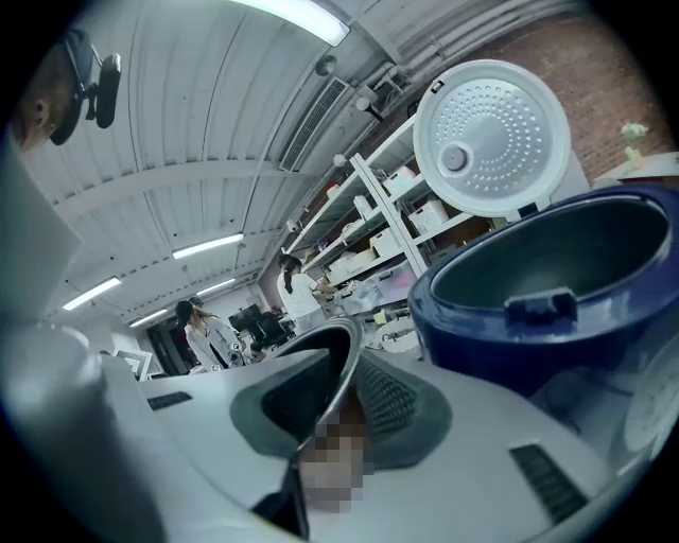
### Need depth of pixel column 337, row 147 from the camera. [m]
about 1.79 m

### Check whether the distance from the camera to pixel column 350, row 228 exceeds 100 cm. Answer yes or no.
yes

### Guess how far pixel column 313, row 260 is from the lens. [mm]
about 2270 mm

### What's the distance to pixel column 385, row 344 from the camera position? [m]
about 1.25 m

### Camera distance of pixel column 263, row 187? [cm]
about 222 cm

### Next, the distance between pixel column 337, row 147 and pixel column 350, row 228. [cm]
about 118 cm

